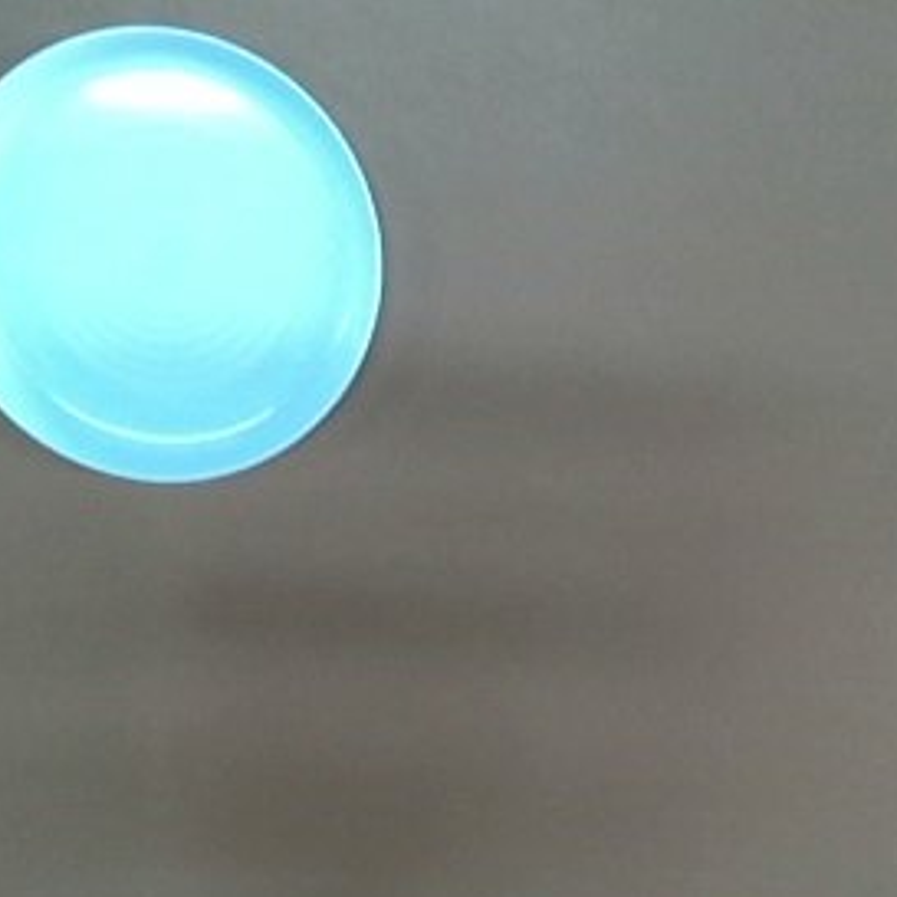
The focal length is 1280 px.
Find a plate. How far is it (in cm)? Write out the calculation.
Pixel: (152, 228)
Endpoints: (156, 27), (156, 481)
Size in the image = 481 − 27 = 454 px
True size ≈ 18.9 cm
Distance = focal length × true size ÷ size in the image = 1280 × 18.9 ÷ 454 = 53.3 cm
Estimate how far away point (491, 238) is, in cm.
55.7
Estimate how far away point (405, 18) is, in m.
0.526
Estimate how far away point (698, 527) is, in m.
0.607
